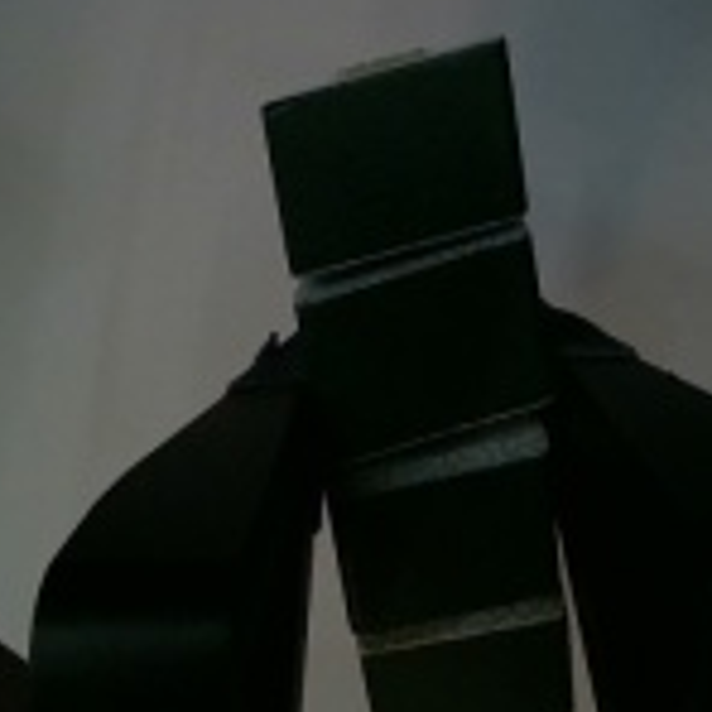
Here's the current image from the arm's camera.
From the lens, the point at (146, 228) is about 0.280 m away.
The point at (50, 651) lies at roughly 0.074 m from the camera.
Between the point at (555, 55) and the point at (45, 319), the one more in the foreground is the point at (555, 55).
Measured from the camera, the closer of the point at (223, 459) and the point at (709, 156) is the point at (223, 459).
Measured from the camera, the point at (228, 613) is 0.074 m away.
